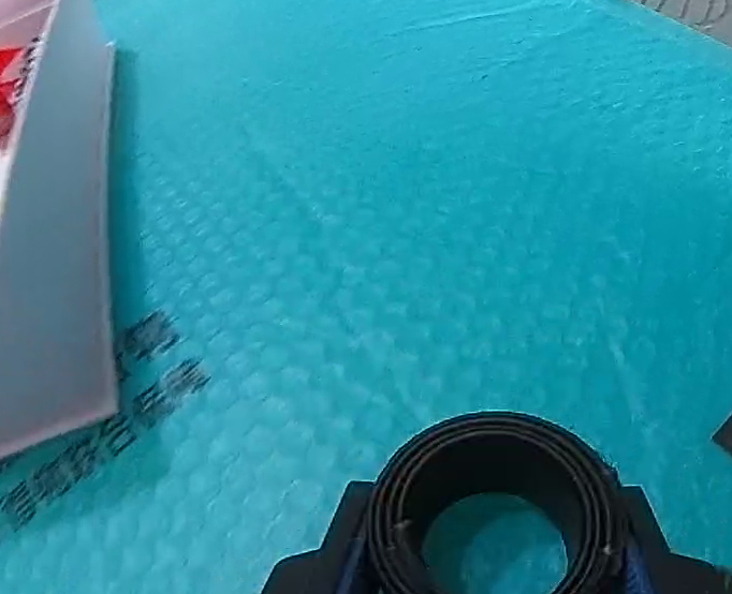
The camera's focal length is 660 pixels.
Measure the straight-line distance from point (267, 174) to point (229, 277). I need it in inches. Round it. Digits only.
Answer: 2
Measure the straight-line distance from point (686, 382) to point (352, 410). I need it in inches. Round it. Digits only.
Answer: 3
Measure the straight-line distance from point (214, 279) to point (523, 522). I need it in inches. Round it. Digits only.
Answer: 4
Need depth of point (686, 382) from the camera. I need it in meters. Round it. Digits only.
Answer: 0.14
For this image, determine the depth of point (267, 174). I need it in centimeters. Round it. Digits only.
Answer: 21
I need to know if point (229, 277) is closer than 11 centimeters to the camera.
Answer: No
